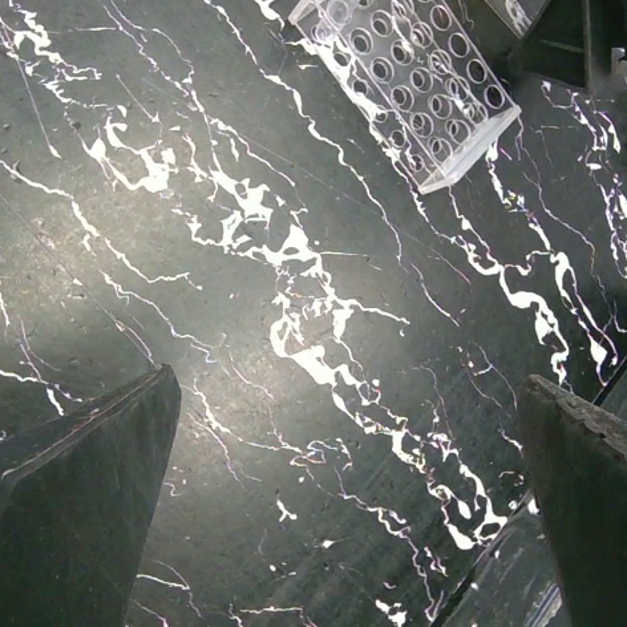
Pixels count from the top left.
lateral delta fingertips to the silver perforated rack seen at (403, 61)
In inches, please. Roughly 1.4 in right.
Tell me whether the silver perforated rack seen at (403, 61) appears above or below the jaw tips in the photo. In the photo, the silver perforated rack seen at (403, 61) is above the jaw tips.
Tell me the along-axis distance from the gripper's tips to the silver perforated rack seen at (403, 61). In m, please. Looks like 0.274 m.
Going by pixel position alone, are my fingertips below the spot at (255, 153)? Yes.
